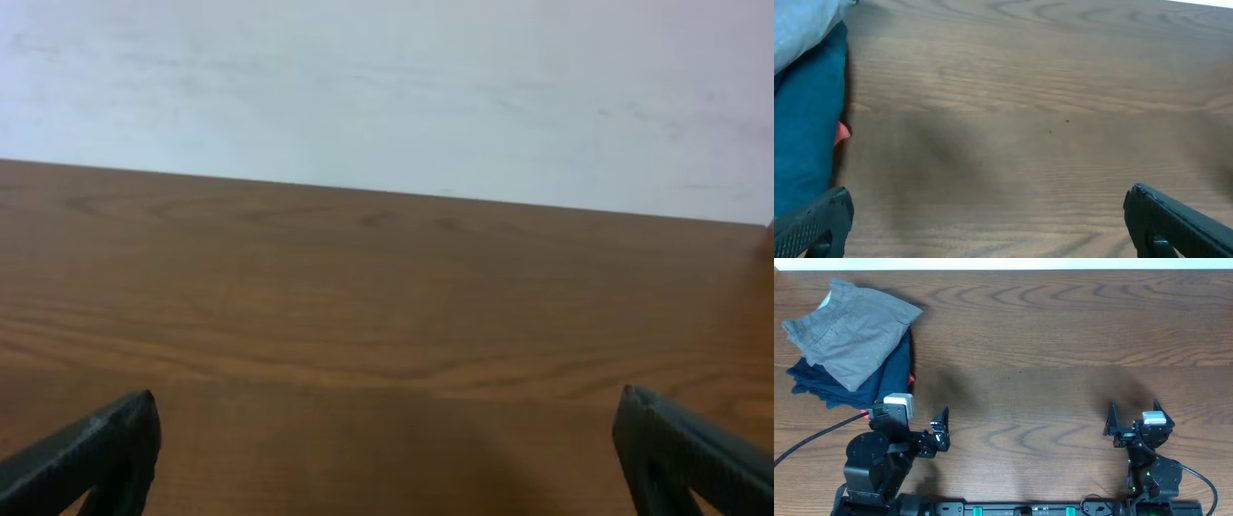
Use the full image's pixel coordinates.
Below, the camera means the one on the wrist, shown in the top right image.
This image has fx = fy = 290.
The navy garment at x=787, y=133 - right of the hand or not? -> no
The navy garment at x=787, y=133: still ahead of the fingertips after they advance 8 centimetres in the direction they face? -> yes
